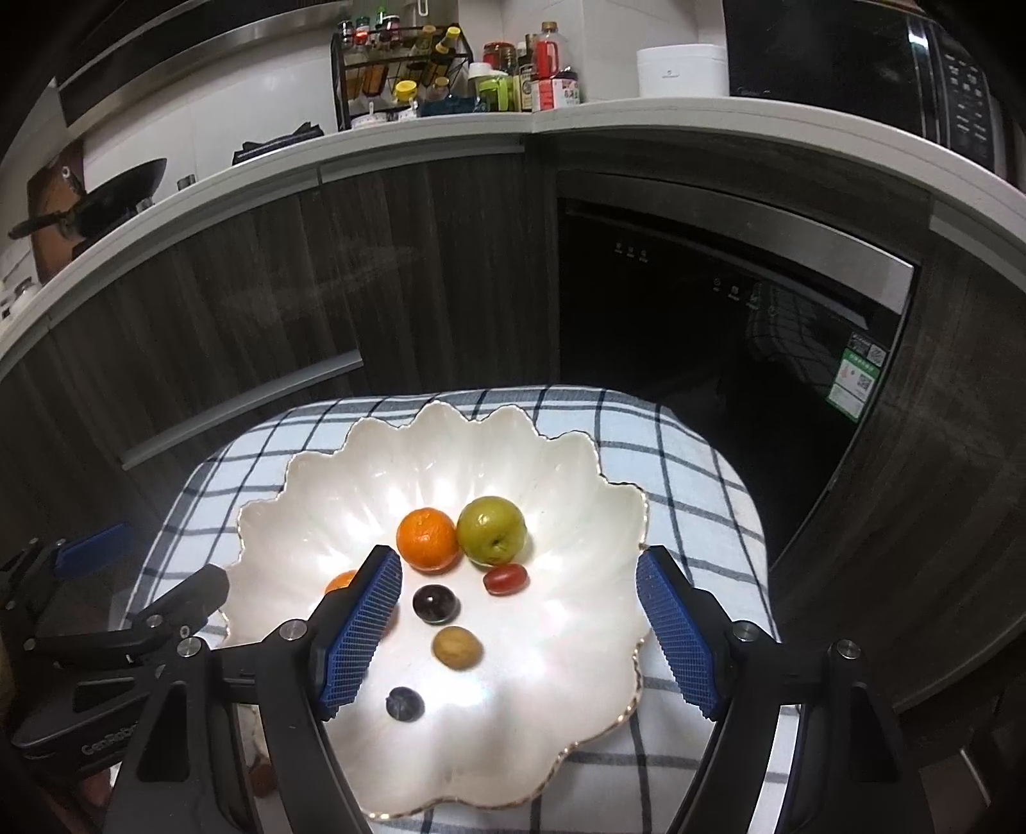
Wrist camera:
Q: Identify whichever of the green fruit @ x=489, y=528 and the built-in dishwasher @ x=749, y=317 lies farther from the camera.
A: the built-in dishwasher
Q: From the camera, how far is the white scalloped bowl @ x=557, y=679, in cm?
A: about 19.8 cm
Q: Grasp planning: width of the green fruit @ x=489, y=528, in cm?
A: about 4.5 cm
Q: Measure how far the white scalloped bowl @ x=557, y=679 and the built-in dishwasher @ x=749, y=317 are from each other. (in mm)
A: about 418 mm
